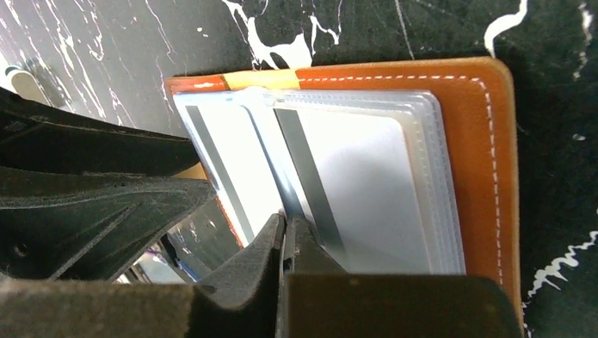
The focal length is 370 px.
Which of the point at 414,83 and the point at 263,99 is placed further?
the point at 263,99

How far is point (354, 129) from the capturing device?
98mm

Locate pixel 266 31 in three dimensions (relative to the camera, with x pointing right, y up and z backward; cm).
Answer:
(-1.0, 4.2, -11.5)

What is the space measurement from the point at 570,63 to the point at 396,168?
0.041 m

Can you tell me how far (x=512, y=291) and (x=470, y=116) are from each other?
50 millimetres

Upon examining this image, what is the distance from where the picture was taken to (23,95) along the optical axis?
18.00 inches

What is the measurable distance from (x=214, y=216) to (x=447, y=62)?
0.205 metres

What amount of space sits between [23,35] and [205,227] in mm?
280

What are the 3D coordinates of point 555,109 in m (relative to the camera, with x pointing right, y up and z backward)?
(0.048, 0.011, -0.069)

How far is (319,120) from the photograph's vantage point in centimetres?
10.7

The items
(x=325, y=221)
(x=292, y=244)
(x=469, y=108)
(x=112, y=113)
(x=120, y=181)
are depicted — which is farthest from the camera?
(x=112, y=113)

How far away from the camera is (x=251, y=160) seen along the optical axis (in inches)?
5.85

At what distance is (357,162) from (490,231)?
3.7cm

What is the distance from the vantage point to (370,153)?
0.098m

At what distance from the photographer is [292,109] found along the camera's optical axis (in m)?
0.114

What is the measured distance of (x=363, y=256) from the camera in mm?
124

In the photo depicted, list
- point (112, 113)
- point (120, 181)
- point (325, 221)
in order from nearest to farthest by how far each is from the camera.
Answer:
point (325, 221) → point (120, 181) → point (112, 113)

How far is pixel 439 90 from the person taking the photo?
0.256 ft

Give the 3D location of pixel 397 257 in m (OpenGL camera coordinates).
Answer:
(0.030, -0.027, -0.111)

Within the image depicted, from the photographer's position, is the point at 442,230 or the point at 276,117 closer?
the point at 442,230

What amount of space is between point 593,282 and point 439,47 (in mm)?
63

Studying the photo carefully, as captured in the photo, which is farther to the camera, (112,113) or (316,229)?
(112,113)

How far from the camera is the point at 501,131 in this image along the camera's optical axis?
7.3cm
